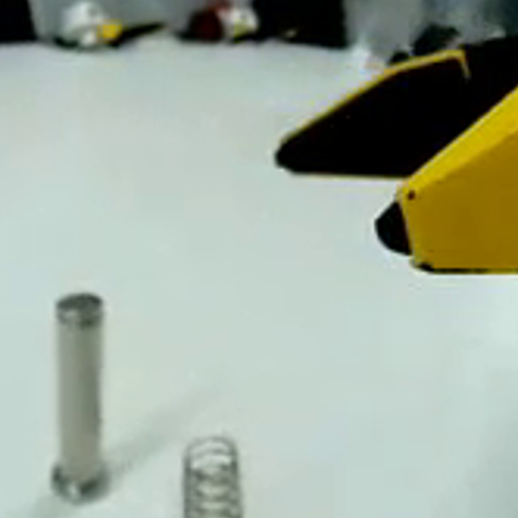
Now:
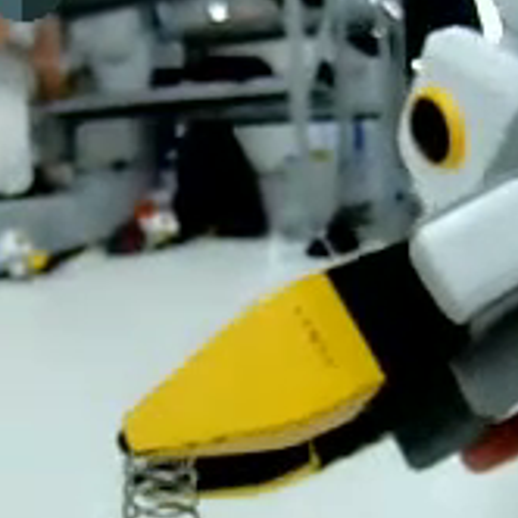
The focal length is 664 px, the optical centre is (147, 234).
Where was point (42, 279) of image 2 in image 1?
[112, 52]
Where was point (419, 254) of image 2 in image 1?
moved
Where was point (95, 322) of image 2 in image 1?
[166, 94]
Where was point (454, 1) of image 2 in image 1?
out of view
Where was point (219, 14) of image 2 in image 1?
out of view
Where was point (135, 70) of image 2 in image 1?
out of view
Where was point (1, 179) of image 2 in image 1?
out of view
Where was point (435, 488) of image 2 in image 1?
out of view
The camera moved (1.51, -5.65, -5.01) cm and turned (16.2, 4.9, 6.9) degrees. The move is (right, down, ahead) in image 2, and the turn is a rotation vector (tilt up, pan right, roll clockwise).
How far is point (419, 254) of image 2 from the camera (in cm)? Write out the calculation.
In image 1: it moved, so can't triangulate
Depth by eye ~ 12.2 cm
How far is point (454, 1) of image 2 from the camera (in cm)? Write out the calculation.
In image 1: out of view, so can't triangulate
Depth by eye ~ 490.7 cm
